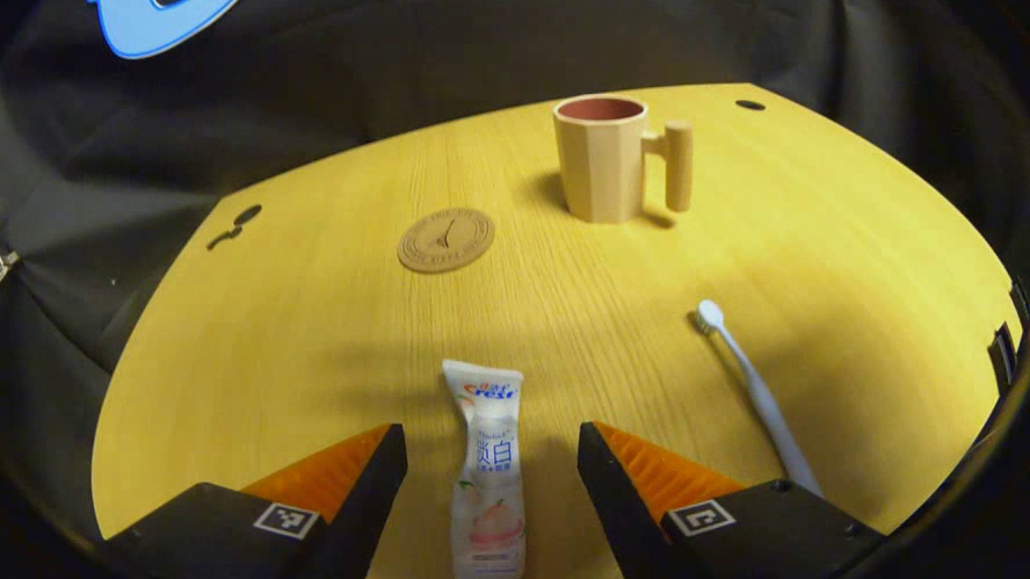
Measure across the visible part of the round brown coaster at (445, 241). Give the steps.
Physical size: about 9.5 cm
Edge pixels: (398, 256), (494, 224)
Apparent size = sqrt((494 - 398)^2 + (256 - 224)^2) = 101 px
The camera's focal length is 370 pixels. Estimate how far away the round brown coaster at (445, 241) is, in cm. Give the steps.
Depth = focal length * physical size / apparent size = 370 * 9.5 / 101 = 34.8 cm
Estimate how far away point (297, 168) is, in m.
0.549
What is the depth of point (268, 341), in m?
0.277
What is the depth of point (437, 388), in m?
0.223
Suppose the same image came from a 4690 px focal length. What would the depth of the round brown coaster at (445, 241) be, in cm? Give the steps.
Depth = focal length * physical size / apparent size = 4690 * 9.5 / 101 = 441.1 cm
